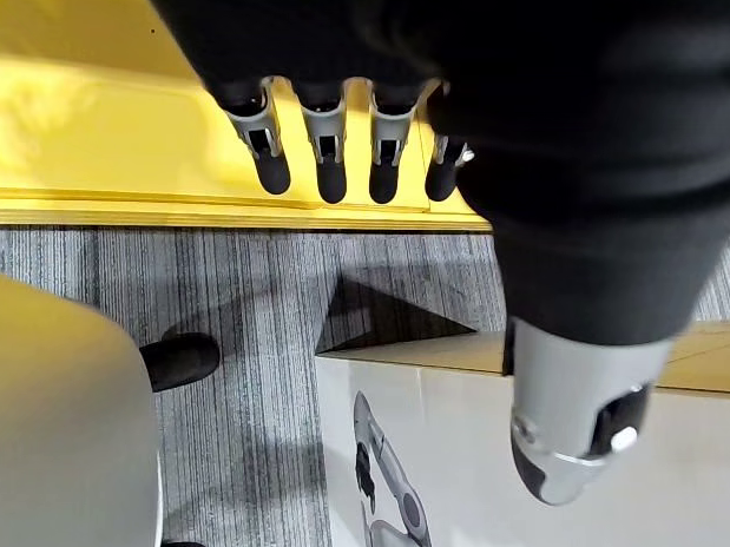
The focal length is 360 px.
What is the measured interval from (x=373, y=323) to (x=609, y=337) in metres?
0.57

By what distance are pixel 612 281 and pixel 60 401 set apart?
14.9 centimetres

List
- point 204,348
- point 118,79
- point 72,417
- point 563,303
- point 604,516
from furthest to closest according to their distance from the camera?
point 204,348
point 118,79
point 604,516
point 72,417
point 563,303

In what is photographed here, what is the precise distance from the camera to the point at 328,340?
23.09 inches

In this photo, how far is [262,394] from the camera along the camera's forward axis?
0.54m

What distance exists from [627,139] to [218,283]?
57.0 centimetres

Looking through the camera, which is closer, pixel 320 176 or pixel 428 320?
pixel 320 176

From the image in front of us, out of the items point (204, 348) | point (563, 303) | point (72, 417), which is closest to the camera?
point (563, 303)

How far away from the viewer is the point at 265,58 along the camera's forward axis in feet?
0.24

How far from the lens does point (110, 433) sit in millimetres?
126

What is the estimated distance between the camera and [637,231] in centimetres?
4.4

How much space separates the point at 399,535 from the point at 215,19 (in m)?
0.43

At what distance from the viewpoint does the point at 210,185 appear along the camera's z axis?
0.36 m

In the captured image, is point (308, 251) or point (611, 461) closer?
point (611, 461)

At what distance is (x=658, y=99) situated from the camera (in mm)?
38

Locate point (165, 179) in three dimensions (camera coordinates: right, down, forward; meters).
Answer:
(-0.185, -0.087, 0.344)

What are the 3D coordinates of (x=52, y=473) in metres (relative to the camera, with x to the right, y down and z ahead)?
(-0.122, 0.078, 0.141)

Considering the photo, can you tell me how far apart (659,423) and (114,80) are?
47.4 cm

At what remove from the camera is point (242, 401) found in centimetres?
53.1

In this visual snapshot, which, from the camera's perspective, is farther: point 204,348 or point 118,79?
point 204,348

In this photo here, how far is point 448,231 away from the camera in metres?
0.70

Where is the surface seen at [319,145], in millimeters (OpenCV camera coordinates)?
(-18, -51, 146)

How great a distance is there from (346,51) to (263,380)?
0.54m
